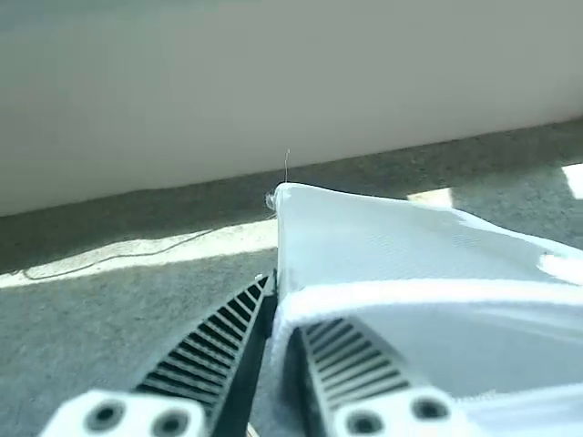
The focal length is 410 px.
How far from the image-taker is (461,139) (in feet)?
1.832

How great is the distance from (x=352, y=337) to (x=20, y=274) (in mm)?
446

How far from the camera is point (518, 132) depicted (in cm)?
55.9

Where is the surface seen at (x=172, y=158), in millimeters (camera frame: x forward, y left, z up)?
(508, 146, 73)

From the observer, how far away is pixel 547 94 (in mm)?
539

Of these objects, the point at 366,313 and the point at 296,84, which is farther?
the point at 296,84

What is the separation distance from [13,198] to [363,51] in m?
0.455

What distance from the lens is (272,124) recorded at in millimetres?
501

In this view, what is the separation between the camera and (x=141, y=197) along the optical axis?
20.56 inches

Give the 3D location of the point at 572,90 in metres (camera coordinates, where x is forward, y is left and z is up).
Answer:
(0.541, -0.370, 0.168)

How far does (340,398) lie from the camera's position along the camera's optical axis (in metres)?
0.082

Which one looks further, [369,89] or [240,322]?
[369,89]

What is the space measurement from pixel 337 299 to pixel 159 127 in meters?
0.427

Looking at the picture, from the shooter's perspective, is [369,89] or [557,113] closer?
[369,89]

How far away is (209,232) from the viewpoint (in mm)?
456

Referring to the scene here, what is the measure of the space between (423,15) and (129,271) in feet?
1.358

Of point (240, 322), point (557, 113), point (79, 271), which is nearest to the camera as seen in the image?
point (240, 322)

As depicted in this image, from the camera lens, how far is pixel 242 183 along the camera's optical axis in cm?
52.6

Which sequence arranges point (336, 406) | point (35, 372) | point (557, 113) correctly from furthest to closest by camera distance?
1. point (557, 113)
2. point (35, 372)
3. point (336, 406)

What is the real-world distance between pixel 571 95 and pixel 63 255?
2.161 ft

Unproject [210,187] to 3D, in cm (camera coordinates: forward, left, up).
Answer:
(52.7, 10.3, 4.0)

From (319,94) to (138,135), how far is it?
0.218 m

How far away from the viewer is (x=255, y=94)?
474 millimetres
